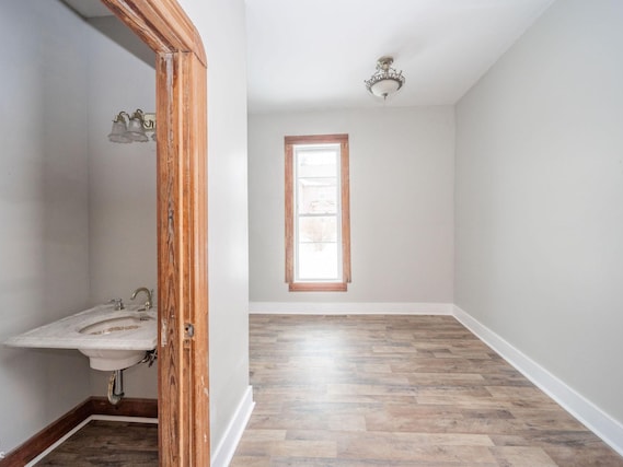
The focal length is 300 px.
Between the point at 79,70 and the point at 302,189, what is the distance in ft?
9.07

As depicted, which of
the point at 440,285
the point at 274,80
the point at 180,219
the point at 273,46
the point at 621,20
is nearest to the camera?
the point at 180,219

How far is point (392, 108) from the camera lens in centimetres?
397

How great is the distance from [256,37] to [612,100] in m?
2.43

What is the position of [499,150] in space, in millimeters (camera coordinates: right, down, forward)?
(1760, -780, 2821)

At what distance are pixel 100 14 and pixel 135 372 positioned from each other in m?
2.28

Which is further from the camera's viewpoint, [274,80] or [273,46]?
[274,80]

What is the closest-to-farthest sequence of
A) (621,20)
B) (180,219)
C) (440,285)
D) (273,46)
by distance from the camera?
(180,219), (621,20), (273,46), (440,285)

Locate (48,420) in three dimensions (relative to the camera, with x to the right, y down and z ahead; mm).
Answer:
(-1471, 1047, 1619)

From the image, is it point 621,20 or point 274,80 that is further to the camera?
point 274,80

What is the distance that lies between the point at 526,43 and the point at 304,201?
2768 mm

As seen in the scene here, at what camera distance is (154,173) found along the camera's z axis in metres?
1.87

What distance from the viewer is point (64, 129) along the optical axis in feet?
5.63

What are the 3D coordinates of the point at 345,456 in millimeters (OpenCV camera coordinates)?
(174, 1159, 1542)

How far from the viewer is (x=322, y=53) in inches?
106

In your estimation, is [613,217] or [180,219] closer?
[180,219]

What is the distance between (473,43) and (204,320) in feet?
10.0

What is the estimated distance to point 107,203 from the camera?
6.13 ft

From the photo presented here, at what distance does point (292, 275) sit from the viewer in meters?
4.08

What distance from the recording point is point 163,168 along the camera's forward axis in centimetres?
112

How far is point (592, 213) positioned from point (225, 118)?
2191mm

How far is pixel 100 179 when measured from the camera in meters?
1.87

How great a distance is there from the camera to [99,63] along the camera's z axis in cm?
185
